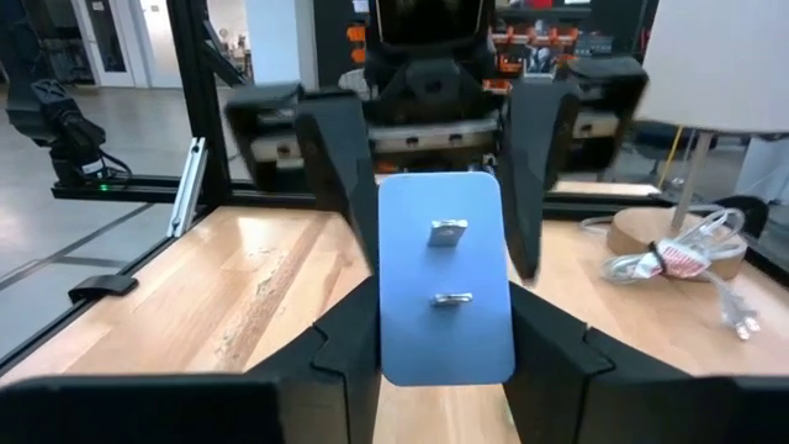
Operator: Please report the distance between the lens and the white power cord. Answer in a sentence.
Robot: Its depth is about 41.6 cm.
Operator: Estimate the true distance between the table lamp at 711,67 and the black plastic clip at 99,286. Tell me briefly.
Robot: About 66.8 cm.
